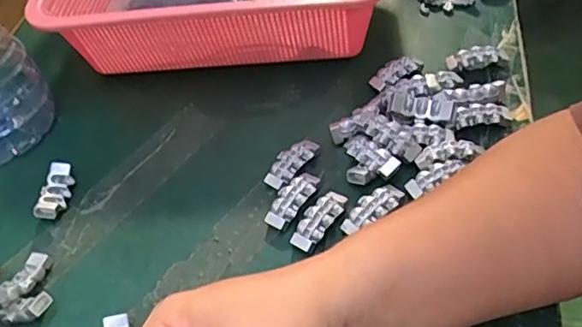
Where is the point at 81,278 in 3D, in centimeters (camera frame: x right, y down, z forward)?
(-14.1, 7.7, 37.7)

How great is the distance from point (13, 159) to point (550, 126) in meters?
0.401

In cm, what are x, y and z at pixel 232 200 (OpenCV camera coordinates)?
(-4.2, 2.7, 40.3)

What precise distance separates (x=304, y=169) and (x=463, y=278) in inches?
6.95

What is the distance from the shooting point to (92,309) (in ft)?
1.179

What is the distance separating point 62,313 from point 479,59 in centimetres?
35.8

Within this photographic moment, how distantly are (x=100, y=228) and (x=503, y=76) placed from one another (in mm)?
333

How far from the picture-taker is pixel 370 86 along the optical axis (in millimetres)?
455

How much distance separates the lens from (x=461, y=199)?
0.282 m

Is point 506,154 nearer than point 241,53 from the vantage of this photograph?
Yes

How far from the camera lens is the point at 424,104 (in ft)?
1.361

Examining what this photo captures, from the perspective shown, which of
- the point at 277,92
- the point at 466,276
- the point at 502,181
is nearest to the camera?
the point at 466,276

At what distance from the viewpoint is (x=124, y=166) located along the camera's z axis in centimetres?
43.9

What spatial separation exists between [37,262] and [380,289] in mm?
251

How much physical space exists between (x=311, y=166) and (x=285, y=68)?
0.115 meters

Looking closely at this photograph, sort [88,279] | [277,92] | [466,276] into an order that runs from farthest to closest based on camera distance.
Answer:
1. [277,92]
2. [88,279]
3. [466,276]

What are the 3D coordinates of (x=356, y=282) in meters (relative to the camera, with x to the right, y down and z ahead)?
(0.028, 0.050, 0.239)

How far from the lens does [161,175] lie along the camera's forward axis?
429 millimetres

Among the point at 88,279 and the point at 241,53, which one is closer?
the point at 88,279

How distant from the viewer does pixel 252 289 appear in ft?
0.751

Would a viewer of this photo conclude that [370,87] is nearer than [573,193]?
No

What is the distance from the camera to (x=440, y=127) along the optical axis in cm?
40.4

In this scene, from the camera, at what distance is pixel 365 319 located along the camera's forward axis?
240 millimetres
